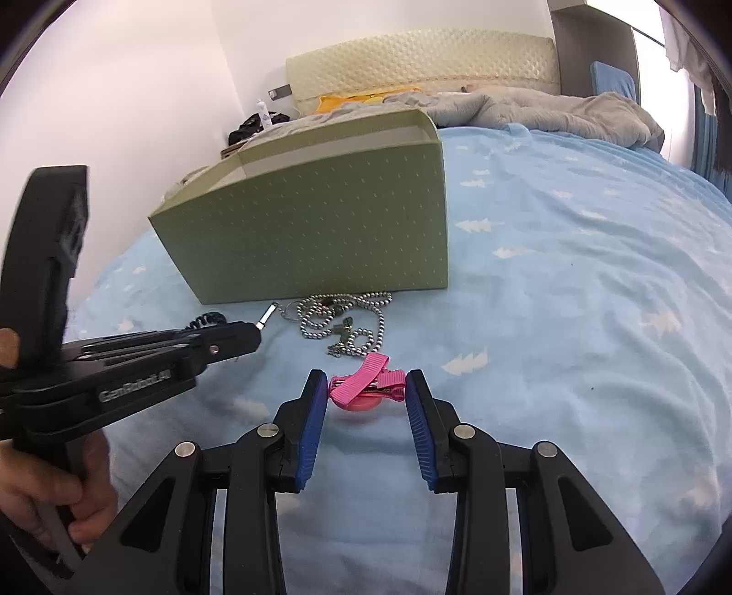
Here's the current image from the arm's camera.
Q: From where this photo was taken, how far away is the pink clip seen at (368, 382) (inches)?
A: 4.8 inches
Q: What's the distance to the spot at pixel (533, 142) from the camera position (inches)?
A: 16.8 inches
Q: In this picture, how far from the camera is the spot at pixel (175, 424) (inches)?
A: 5.8 inches
Q: Range to the spot at pixel (416, 538) (inches)?
A: 3.4 inches
Q: how far away is the spot at pixel (523, 475) from the camera in this shot
(Unit: inches)
A: 2.4 inches
